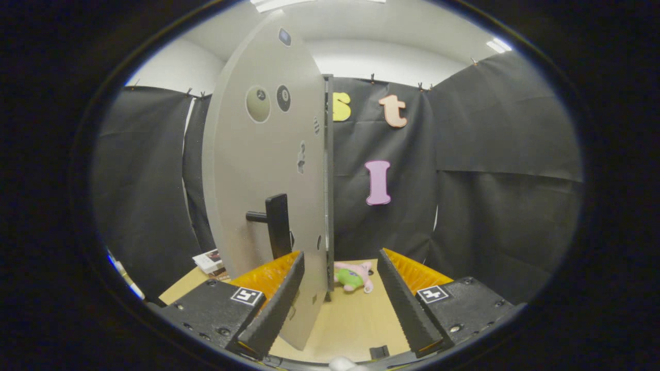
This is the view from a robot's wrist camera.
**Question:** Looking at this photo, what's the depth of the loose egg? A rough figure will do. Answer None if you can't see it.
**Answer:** None

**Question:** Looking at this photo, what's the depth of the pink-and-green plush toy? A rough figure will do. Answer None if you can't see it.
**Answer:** roughly 26 in

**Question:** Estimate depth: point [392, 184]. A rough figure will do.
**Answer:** roughly 41 in

